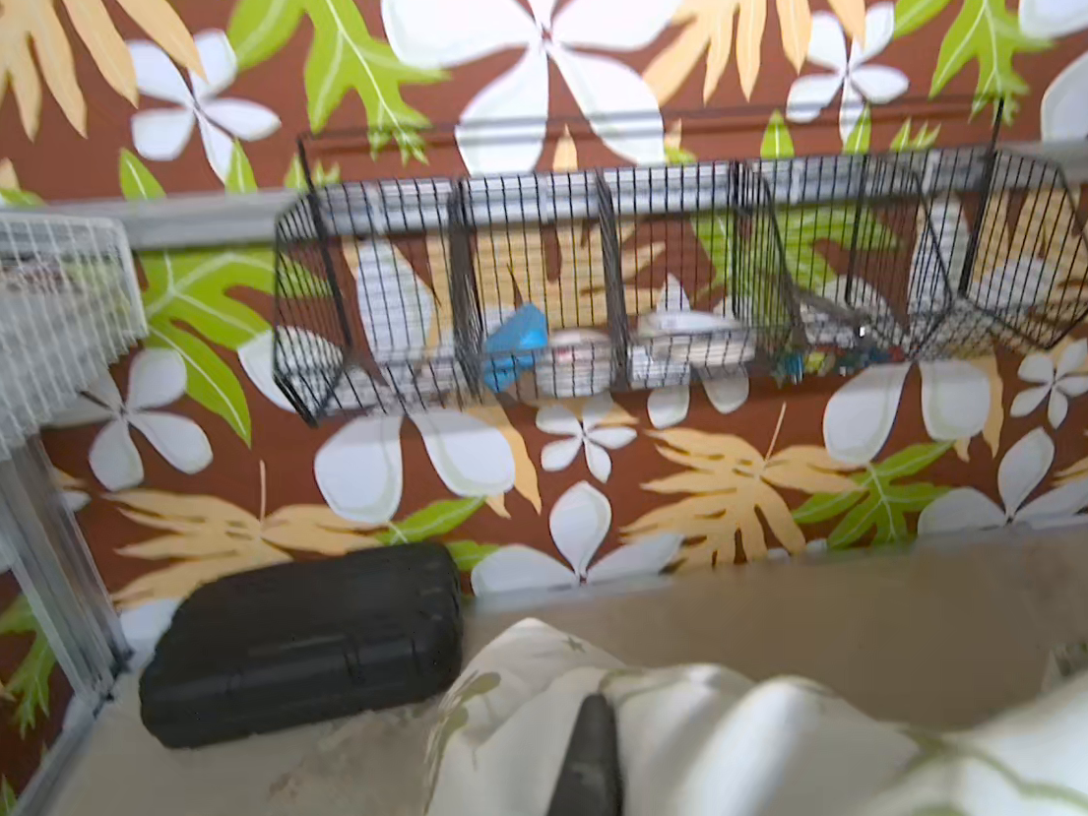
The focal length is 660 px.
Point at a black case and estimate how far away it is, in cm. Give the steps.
Position in the image: (301, 642)
Endpoints: (283, 565), (314, 720)
Size in the image = √((314 − 283)² + (720 − 565)²) = 158 px
Actual size ≈ 14.0 cm
Distance = focal length × actual size / size in the image = 660 × 14.0 / 158 = 58.5 cm
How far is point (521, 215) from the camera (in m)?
0.530
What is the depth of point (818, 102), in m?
0.549
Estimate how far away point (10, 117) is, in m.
0.473
